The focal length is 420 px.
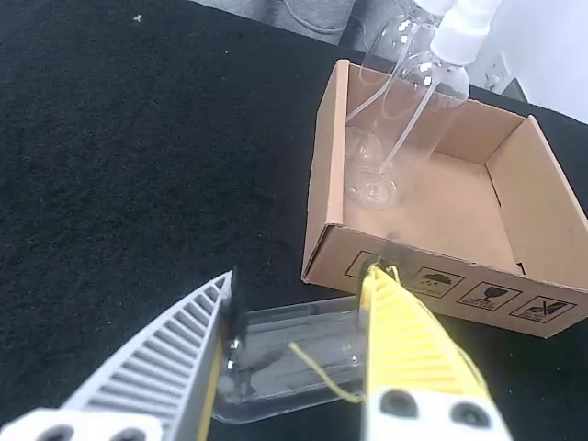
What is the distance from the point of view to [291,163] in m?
0.290

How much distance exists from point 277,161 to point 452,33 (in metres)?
0.130

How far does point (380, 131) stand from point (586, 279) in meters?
0.148

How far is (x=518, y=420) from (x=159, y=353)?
0.196 m

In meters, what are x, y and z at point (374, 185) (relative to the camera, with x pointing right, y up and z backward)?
(0.064, 0.021, -0.298)

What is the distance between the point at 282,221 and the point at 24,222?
5.41 inches

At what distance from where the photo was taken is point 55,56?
30.1 cm

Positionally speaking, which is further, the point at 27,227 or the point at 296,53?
the point at 296,53

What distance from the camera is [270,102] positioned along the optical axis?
12.96 inches

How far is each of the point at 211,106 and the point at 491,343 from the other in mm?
239

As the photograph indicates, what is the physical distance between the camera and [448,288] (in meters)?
0.210

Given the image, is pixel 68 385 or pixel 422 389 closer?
pixel 422 389

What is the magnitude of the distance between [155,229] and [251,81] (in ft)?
0.551

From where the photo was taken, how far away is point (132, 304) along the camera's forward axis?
0.200 meters

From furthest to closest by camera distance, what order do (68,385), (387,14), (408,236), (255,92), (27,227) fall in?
(387,14) → (255,92) → (408,236) → (27,227) → (68,385)

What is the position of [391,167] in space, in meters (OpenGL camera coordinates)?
(0.076, 0.033, -0.293)

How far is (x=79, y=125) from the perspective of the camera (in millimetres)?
265

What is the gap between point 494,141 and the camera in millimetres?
328

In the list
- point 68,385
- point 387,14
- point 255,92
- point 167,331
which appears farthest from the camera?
point 387,14

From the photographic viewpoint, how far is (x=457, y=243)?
11.09 inches

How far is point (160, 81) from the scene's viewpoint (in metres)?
0.312

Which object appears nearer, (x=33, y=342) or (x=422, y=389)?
(x=422, y=389)

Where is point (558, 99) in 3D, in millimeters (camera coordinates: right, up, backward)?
(711, 299, -1085)
